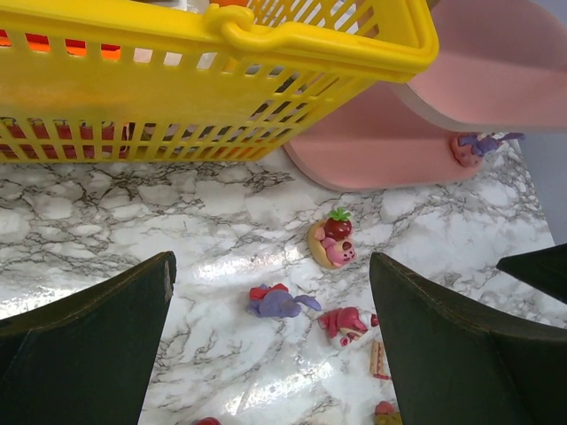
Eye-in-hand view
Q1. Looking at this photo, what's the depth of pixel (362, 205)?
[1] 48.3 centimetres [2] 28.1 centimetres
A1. 1

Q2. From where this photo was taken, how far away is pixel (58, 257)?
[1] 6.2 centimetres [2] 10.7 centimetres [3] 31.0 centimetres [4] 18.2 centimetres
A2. 3

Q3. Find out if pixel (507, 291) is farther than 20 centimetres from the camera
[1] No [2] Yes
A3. 2

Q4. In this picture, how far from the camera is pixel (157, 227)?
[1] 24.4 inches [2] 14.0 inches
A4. 2

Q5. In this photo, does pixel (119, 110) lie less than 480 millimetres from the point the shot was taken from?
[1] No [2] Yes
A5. 2

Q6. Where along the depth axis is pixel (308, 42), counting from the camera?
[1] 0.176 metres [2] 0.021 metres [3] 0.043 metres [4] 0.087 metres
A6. 1

